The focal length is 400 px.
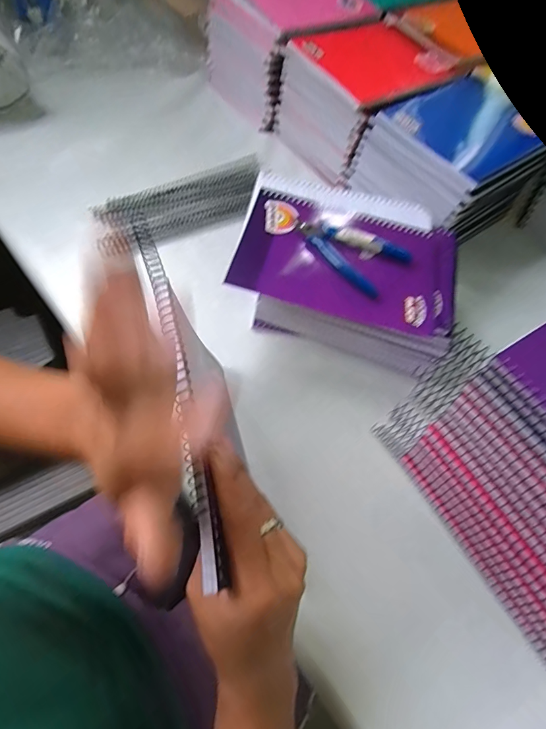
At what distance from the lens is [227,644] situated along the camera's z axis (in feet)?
0.688

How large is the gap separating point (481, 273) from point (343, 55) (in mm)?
331

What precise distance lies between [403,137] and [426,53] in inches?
7.31

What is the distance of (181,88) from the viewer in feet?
2.081

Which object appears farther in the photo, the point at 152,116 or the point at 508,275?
the point at 152,116

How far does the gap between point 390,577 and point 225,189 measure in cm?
48.4

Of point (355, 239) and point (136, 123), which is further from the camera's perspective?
point (136, 123)

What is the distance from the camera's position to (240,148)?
0.608 m

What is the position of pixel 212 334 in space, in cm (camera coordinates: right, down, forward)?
(-6.4, -3.2, 42.0)

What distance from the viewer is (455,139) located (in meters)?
0.561

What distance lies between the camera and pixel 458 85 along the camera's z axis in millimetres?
538

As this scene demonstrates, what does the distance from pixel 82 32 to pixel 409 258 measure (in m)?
0.640

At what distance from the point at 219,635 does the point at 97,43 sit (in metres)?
0.822

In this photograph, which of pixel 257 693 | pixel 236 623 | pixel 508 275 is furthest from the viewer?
pixel 508 275

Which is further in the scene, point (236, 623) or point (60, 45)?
point (60, 45)

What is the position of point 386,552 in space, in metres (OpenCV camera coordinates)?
(0.097, 0.162, 0.341)

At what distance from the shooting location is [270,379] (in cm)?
40.5

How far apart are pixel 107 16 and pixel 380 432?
760 mm

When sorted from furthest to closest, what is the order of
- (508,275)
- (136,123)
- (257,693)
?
(136,123) → (508,275) → (257,693)

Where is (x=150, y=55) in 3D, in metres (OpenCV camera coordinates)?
(-0.208, -0.522, 0.671)

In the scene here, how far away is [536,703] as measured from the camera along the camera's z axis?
302mm

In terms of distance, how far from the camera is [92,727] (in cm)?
24.7

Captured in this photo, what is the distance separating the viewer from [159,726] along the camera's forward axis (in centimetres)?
30.4
